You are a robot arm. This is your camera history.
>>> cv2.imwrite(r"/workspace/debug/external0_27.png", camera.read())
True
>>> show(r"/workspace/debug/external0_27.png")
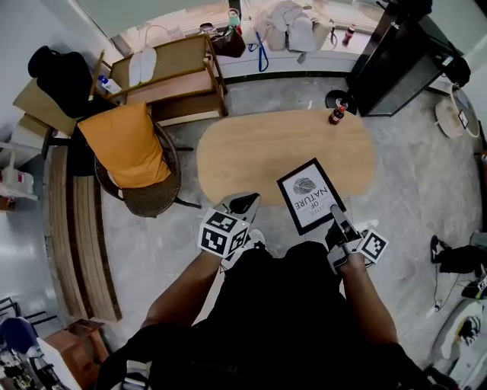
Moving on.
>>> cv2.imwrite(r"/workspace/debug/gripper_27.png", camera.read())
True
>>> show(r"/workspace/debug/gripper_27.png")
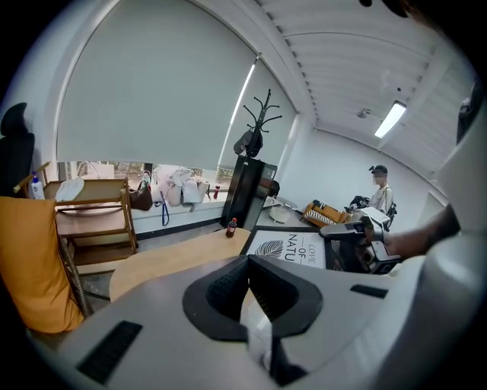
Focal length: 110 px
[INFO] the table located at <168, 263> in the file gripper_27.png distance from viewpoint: 0.5 meters
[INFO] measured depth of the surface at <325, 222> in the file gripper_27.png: 2.4 meters
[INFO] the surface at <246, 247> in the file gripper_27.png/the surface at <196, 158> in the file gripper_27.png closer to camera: the surface at <246, 247> in the file gripper_27.png
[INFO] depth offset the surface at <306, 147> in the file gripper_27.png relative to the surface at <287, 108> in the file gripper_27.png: 1.1 meters
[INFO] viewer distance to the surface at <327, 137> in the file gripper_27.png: 2.7 meters
